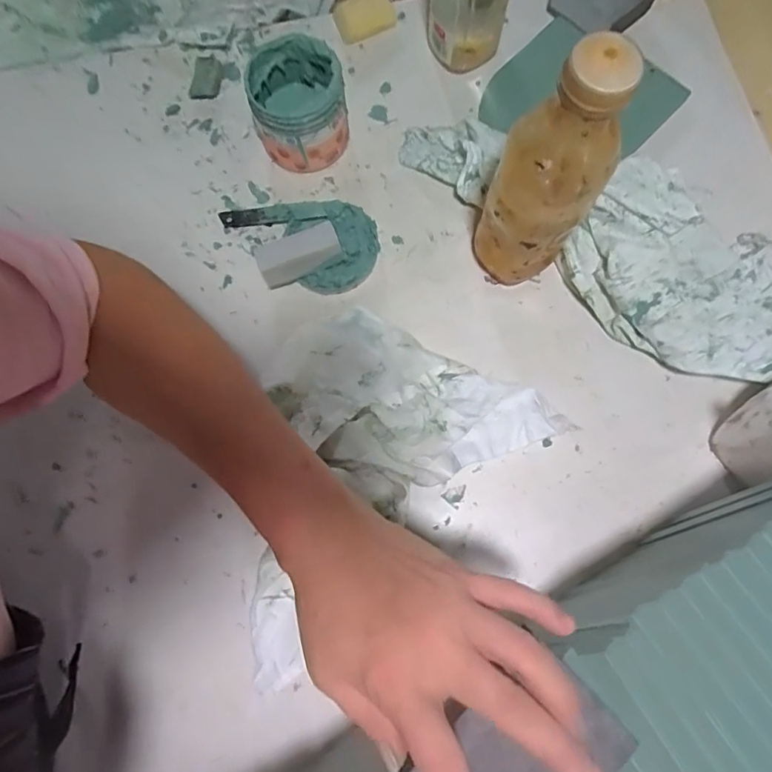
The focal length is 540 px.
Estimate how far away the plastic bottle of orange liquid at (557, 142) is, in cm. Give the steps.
Edge pixels: (635, 43), (483, 269)
True size ≈ 18.9 cm
Size in the image = sqrt((635 - 483)^2 + (269 - 43)^2) = 272 px
Depth = focal length * true size / size in the image = 540 * 18.9 / 272 = 37.5 cm
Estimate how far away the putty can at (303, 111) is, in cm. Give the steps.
Edge pixels: (296, 33), (296, 172)
True size ≈ 12.0 cm
Size in the image = 172 - 33 = 139 px
Depth = focal length * true size / size in the image = 540 * 12.0 / 139 = 46.6 cm
